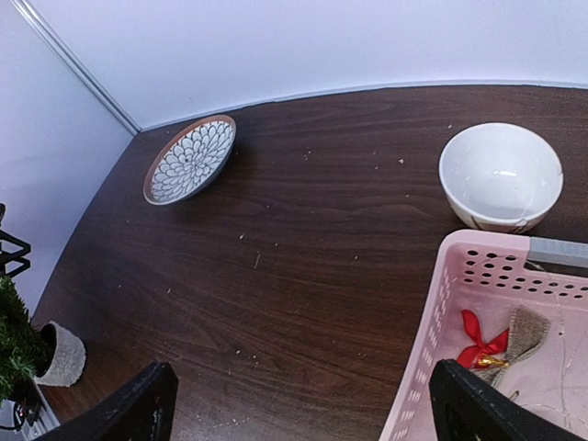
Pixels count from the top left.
camera-nearest of the surface at x=374, y=136 and the white bowl at x=501, y=175 - The white bowl at x=501, y=175.
the surface at x=127, y=410 z-depth - 6.5 centimetres.
the surface at x=332, y=69 depth beyond the surface at x=194, y=385 - 19.7 centimetres.
